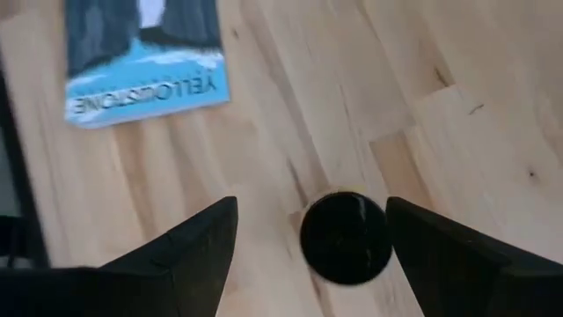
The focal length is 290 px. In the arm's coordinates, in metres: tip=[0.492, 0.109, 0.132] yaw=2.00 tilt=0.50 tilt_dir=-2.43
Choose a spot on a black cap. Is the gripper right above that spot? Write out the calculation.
Black cap: pixel (346, 238)
Going straight down, the gripper lands at: (318, 205)
Error right in the picture ≈ 0.013 m
Error up in the picture ≈ -0.015 m
Picture right, in the arm's axes = (cos(yaw), sin(yaw)) = (cos(2.00), sin(2.00)) = (-0.416, 0.909)
Picture up, in the arm's axes = (-sin(yaw), cos(yaw)) = (-0.909, -0.416)
Move = error right · picture right + error up · picture up = 0.013 · (-0.416, 0.909) + (-0.015) · (-0.909, -0.416) = (0.008, 0.018) m
New position = tip + move = (0.492, 0.109) + (0.008, 0.018) = (0.500, 0.127) m
Length of the move = √(0.008² + 0.018²) = 0.01970 m
Lined up (within 0.02 m)? 0.01970 < 0.02, so yes
